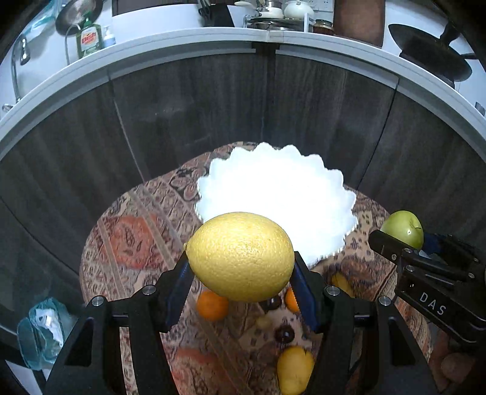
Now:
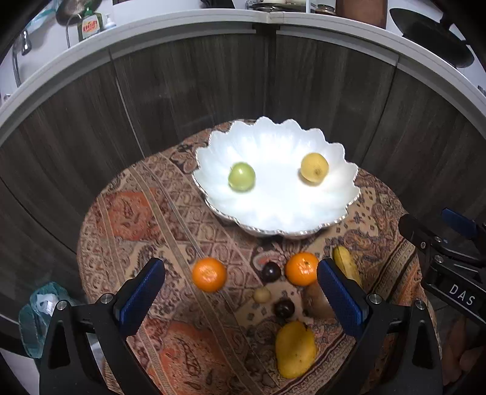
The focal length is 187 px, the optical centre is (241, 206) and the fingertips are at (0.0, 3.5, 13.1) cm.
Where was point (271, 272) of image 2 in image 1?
[272, 301]
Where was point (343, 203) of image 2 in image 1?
[341, 232]
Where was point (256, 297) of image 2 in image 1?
[258, 324]
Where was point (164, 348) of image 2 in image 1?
[173, 372]
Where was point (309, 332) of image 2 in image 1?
[308, 355]
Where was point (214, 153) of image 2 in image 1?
[215, 182]
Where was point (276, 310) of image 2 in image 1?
[277, 336]
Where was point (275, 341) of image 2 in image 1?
[277, 364]
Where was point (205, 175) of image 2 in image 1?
[207, 205]
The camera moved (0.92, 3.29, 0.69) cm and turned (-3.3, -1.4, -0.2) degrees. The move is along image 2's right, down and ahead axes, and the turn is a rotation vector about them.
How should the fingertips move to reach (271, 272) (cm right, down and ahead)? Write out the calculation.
Match in image 1: (272, 301)
Lens distortion: too large to triangulate
Estimated depth ≈ 23.1 cm
Right of the camera ≈ 3.9 cm
Down from the camera ≈ 8.7 cm
From the fingertips = (right, down, depth) - fingertips = (3.9, 8.7, 23.1) - (0.0, 3.5, 13.1) = (3.9, 5.2, 10.0) cm
Would closing now pinch that exact spot? no
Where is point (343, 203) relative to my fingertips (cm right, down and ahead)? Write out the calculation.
Match in image 1: (341, 232)
Lens distortion: too large to triangulate
Estimated depth ≈ 26.4 cm
Right of the camera ≈ 16.1 cm
Down from the camera ≈ -0.5 cm
From the fingertips = (right, down, depth) - fingertips = (16.1, -0.5, 26.4) - (0.0, 3.5, 13.1) = (16.1, -4.0, 13.3) cm
Would closing now pinch that exact spot? no
